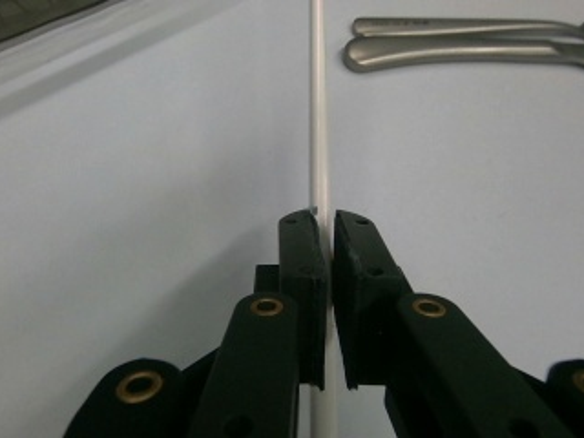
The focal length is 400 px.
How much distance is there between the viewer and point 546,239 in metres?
0.160

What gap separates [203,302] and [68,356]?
4.3 cm

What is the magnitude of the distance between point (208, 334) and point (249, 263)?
2.7 cm

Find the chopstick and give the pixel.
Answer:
[320,110]

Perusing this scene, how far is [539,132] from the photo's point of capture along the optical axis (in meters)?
0.183

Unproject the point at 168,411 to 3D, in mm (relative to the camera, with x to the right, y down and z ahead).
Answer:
(-16, 25, 52)

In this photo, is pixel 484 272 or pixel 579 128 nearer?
pixel 484 272

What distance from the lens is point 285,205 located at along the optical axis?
15.0cm

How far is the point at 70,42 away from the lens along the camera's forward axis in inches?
6.60

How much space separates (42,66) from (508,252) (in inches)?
7.94

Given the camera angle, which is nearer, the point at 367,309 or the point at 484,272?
the point at 367,309

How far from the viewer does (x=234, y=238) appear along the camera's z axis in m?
0.142

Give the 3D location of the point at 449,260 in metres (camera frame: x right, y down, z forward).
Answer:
(0.060, 0.016, 0.150)

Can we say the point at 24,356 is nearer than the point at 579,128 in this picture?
Yes

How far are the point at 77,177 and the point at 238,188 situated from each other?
5.8 cm

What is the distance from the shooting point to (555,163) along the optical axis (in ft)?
0.581

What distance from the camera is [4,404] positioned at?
4.39 inches

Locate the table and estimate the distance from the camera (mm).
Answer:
(101, 227), 137 mm

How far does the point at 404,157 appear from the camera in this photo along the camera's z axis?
167 mm
